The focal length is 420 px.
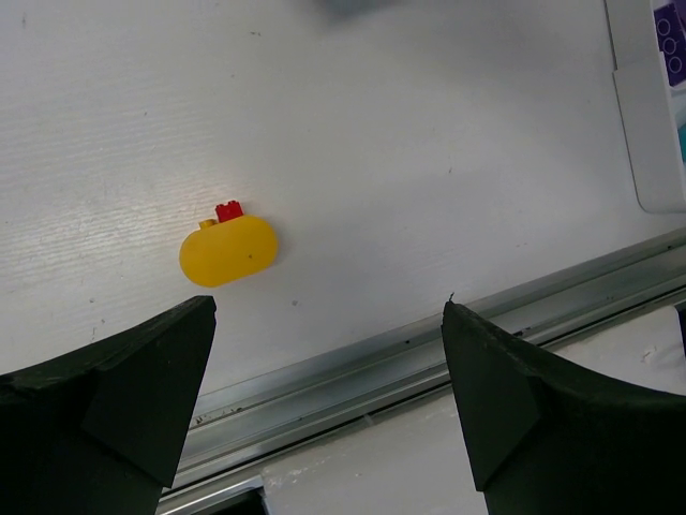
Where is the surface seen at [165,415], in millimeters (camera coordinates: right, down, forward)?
(-47, 41, 110)

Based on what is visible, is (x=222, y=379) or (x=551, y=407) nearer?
(x=551, y=407)

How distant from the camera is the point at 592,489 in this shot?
0.064 m

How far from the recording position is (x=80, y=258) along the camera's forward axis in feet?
0.925

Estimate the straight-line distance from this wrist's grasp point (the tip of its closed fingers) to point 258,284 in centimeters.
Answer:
17.1

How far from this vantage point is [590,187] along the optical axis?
0.370 meters

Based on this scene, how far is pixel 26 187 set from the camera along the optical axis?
0.271 metres

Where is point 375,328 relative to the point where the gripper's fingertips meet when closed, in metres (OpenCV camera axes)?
(0.032, 0.037, 0.185)

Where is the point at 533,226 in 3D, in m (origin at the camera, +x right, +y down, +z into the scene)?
(0.163, -0.030, 0.360)

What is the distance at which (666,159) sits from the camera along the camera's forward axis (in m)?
0.345

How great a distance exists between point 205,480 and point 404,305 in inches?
8.00

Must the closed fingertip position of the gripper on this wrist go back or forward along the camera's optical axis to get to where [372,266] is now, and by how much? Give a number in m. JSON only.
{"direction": "forward", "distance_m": 0.180}

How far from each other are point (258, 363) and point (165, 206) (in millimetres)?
132

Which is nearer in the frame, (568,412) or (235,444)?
(568,412)

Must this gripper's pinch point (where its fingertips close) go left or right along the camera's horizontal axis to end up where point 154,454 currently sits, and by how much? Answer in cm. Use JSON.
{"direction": "left", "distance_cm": 4.1}

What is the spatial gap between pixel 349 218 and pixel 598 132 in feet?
0.782

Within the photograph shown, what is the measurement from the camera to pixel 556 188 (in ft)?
1.188

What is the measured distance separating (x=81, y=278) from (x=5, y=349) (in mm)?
66

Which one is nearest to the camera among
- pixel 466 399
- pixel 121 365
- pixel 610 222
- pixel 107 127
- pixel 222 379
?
pixel 121 365

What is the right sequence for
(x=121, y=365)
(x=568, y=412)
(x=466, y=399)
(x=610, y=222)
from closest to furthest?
(x=568, y=412) → (x=121, y=365) → (x=466, y=399) → (x=610, y=222)

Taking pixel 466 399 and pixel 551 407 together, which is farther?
pixel 466 399

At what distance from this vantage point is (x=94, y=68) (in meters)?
0.274

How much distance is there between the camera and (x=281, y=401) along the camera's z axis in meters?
0.325

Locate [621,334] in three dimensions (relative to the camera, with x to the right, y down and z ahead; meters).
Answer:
(0.256, 0.067, 0.383)

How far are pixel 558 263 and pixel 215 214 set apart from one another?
0.956ft

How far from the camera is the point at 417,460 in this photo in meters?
0.346

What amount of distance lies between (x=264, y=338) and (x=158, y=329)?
8.31 inches
